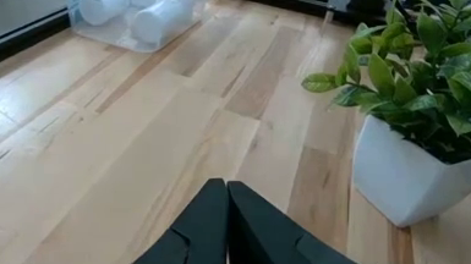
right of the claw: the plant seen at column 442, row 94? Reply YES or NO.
YES.
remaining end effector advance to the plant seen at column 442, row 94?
Approximately 12.4 cm.
